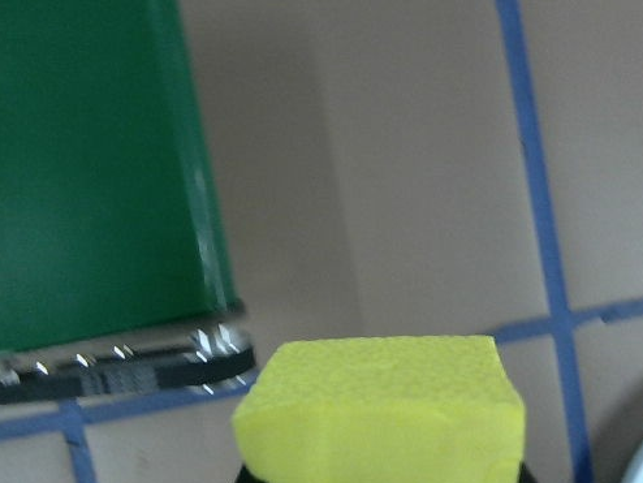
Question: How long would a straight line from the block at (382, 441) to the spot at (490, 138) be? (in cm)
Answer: Approximately 19.1cm.

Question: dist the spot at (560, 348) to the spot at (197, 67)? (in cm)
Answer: Roughly 21.9cm in a straight line.

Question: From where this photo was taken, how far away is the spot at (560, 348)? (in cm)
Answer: Estimated at 29.2cm.

